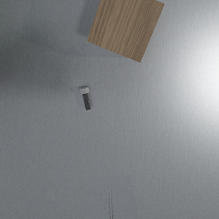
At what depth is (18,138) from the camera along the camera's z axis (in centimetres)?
30.3

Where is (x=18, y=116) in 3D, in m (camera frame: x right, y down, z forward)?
(-0.107, 0.009, 0.295)

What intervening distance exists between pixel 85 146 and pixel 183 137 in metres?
0.112

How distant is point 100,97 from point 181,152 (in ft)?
0.356

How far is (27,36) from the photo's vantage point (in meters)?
0.267

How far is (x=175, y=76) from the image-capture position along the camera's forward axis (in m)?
0.256

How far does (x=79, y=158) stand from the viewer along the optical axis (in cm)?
29.8

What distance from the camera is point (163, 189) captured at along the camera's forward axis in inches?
11.58

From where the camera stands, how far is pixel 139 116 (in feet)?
0.897

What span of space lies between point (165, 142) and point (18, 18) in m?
0.207

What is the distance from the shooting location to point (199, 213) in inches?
11.66

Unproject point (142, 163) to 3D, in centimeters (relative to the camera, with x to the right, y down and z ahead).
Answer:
(3.8, 6.2, 28.9)

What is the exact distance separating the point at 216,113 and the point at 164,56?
0.082 metres

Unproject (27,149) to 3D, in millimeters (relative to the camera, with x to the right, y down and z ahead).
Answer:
(-100, 49, 305)

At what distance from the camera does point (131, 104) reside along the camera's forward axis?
271 millimetres

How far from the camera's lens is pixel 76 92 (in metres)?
0.276
